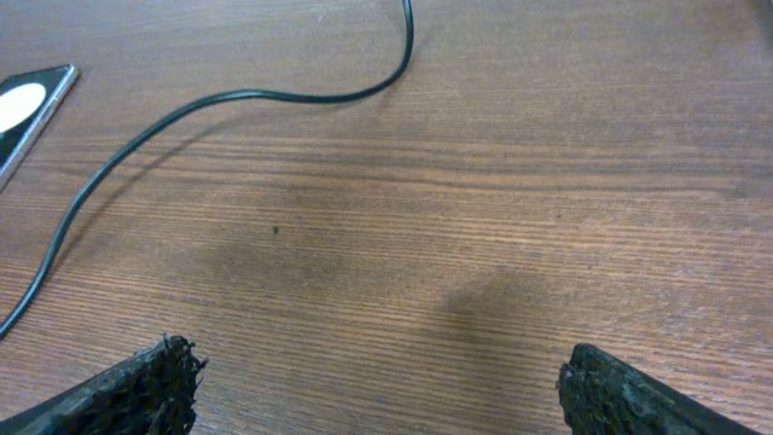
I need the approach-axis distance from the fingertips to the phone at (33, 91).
Roughly 25.4cm ahead of the tips.
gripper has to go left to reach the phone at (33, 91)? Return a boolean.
true
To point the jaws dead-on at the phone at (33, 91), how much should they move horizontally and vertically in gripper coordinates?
Go 28.5cm to the left and 3.3cm up.
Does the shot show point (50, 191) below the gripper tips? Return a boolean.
False.
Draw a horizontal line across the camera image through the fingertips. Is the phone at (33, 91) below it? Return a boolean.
False.
